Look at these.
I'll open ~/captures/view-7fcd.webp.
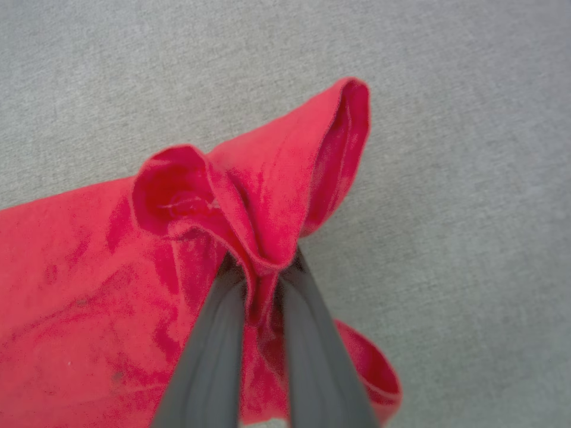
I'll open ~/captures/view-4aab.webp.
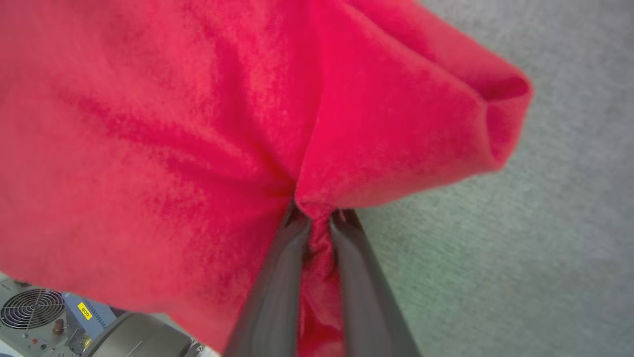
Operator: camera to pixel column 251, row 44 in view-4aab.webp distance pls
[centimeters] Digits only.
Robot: 8.6
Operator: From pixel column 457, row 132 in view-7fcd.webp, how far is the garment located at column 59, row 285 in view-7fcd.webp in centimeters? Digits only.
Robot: 22.4
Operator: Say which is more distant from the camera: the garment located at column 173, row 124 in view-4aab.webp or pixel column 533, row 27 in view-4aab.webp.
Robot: garment located at column 173, row 124 in view-4aab.webp
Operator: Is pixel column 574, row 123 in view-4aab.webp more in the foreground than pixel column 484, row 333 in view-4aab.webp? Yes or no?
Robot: Yes
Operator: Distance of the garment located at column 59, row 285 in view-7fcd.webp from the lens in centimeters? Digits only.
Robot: 14.4
